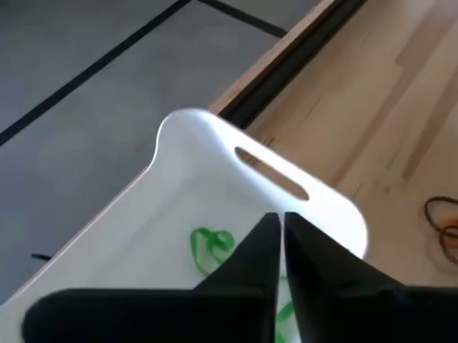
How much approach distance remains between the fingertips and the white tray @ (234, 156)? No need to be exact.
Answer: That'd be 10 cm.
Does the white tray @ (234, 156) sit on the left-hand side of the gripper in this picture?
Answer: Yes
